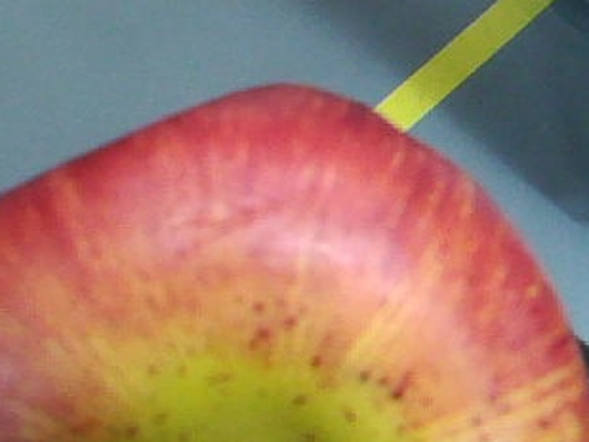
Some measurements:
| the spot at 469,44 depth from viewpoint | 127.0 centimetres |
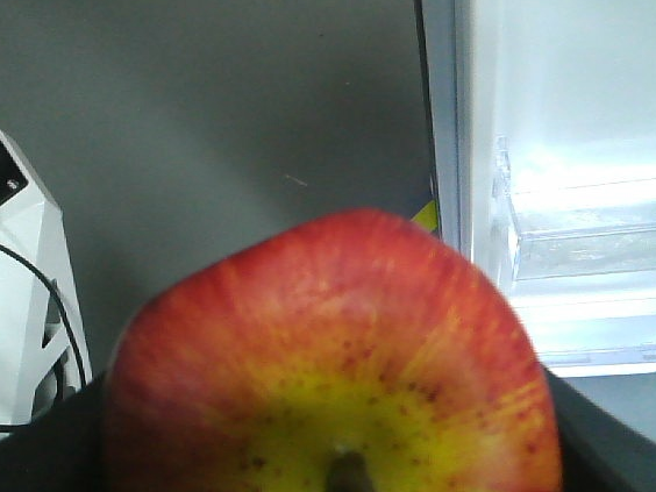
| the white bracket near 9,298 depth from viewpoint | 52.2 centimetres |
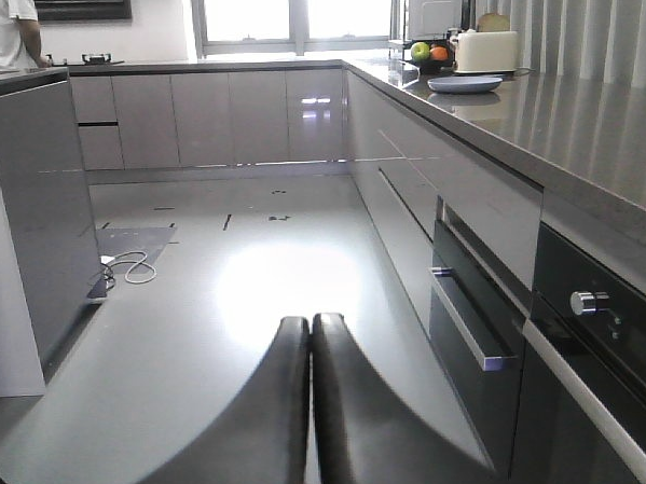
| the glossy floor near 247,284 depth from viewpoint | 228.1 centimetres |
